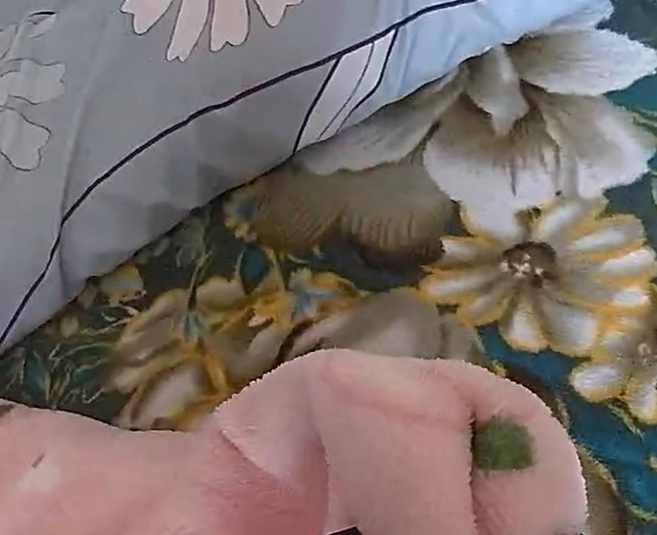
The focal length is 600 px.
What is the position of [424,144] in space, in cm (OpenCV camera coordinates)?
(4.6, -6.1, 29.1)

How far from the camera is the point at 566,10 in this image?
0.281 m

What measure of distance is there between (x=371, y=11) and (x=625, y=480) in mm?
235

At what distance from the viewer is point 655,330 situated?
21.9cm

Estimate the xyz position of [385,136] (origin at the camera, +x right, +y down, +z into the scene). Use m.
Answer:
(0.027, -0.066, 0.299)

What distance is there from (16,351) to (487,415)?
0.308 meters

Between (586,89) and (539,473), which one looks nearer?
(539,473)

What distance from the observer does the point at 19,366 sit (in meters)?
0.315

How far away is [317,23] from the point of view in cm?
27.3

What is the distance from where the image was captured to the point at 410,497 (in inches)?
3.46

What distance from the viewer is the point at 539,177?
265 millimetres

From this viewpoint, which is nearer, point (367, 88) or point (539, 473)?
point (539, 473)

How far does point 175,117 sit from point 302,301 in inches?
4.25

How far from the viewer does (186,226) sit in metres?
0.310

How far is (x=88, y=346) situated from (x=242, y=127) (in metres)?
0.138

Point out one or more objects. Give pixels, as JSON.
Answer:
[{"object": "pink fleece garment", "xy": [138, 517]}]

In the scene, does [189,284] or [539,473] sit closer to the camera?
[539,473]

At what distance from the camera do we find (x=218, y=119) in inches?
10.93
